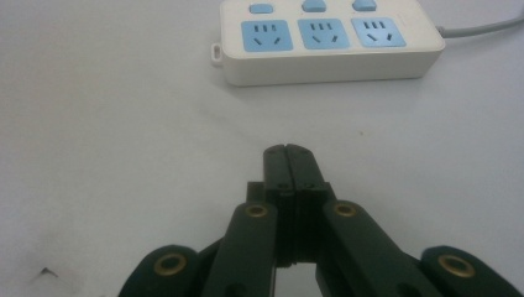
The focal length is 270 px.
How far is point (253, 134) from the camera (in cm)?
18.5
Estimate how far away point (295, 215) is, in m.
0.08
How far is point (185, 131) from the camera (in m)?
0.18
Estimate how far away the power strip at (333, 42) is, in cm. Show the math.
Actual size ≈ 16.6 cm
Endpoints: (220, 42), (444, 42)
Size in the image = 444 - 220 = 224 px
Depth = focal length * actual size / size in the image = 270 * 16.6 / 224 = 20.0 cm
